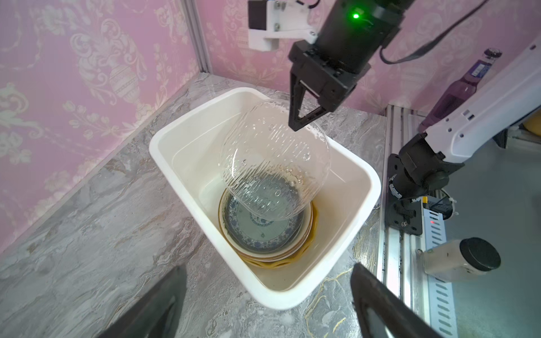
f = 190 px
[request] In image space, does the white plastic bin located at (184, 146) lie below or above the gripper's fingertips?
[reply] Above.
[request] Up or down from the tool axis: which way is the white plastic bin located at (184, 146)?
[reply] Down.
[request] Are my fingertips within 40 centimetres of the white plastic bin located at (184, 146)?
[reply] Yes.
